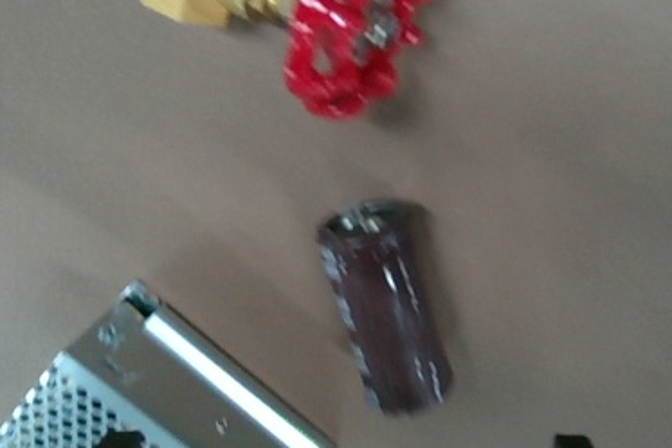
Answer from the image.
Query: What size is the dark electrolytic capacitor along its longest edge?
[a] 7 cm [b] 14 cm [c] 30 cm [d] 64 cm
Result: a
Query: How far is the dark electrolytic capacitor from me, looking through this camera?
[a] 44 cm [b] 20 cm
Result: b
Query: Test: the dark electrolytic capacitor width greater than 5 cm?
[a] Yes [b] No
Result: b
